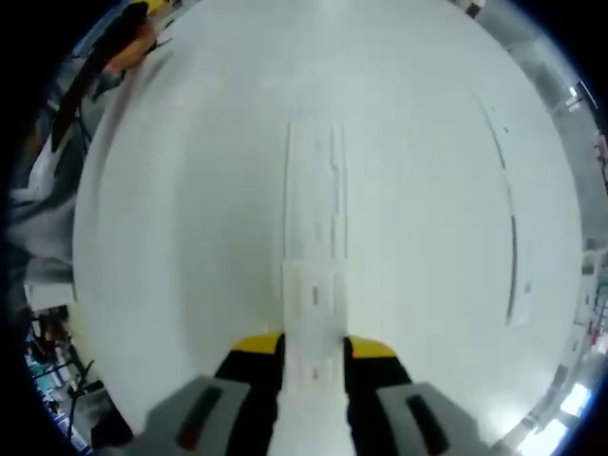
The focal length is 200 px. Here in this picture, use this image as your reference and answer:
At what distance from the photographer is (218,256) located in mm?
122

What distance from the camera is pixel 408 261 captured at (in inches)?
4.88

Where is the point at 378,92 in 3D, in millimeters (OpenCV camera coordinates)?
(56, -126, 128)

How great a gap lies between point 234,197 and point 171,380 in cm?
18.1

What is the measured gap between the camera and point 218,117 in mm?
125

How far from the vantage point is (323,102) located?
0.415ft

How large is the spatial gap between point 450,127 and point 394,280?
5.90 inches

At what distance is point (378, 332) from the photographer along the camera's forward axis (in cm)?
12.3

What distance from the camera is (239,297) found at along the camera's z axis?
0.122 meters

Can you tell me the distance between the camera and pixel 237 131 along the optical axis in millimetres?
125

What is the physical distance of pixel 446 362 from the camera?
0.403 ft

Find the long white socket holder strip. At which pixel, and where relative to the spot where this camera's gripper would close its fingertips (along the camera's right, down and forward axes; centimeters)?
[314,195], offset (-0.9, -8.4, -0.5)

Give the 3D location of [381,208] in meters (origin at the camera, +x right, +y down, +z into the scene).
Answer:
(0.046, -0.021, 0.125)

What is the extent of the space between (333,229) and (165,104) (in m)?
0.209

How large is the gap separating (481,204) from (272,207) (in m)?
0.175
